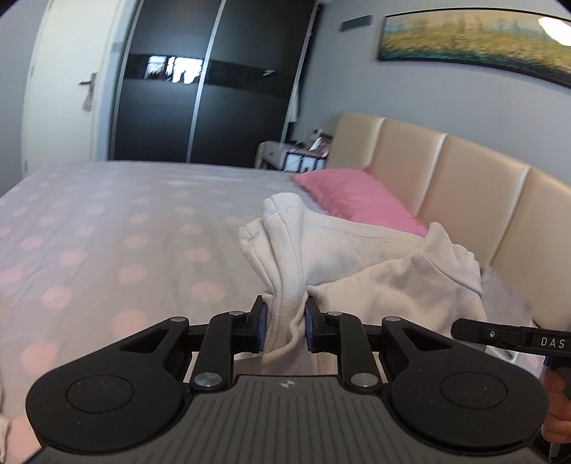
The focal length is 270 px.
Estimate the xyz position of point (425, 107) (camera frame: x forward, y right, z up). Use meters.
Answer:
(1.271, 0.809, 0.773)

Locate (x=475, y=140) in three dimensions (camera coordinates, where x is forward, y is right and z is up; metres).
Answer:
(1.026, 0.939, 0.497)

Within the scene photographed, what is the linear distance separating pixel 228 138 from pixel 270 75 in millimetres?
760

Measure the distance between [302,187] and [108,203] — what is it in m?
1.037

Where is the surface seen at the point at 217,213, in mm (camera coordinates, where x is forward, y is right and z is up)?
(931, -255, 93)

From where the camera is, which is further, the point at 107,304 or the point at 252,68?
the point at 252,68

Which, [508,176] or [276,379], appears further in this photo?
[508,176]

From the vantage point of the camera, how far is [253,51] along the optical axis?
205.4cm

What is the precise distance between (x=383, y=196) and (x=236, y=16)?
2.184 m

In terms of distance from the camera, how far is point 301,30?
2114 millimetres

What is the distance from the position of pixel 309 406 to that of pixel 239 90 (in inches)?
103.65

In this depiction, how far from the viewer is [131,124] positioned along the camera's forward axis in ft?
6.243

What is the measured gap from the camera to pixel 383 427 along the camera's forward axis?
0.148 ft

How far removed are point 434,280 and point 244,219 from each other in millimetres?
825

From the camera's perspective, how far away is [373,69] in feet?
5.257

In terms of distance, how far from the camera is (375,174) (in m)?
1.553

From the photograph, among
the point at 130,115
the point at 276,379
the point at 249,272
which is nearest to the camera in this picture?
the point at 276,379

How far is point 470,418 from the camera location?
4.0 centimetres

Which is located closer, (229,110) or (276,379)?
(276,379)

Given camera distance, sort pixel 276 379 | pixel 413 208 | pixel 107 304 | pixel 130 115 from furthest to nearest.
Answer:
pixel 130 115 → pixel 413 208 → pixel 107 304 → pixel 276 379

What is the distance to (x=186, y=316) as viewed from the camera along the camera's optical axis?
1.523 ft

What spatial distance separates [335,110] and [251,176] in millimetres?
1069

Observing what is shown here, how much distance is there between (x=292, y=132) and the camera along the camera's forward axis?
2.640 meters
